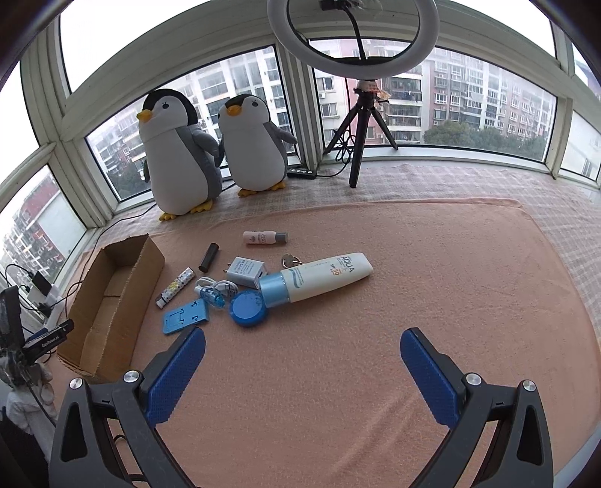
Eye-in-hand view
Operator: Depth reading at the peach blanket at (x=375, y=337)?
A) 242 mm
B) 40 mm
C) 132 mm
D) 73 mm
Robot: A
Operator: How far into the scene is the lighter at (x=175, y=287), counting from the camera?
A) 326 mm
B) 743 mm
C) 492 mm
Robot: A
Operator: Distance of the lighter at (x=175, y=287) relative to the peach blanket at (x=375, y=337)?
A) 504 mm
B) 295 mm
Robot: B
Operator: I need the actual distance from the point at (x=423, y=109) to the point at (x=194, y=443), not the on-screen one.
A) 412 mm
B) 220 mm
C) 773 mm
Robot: C
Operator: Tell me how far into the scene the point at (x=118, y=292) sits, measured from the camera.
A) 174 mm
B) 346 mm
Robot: B
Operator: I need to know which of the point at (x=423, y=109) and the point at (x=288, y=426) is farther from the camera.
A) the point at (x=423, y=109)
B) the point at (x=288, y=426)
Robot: A
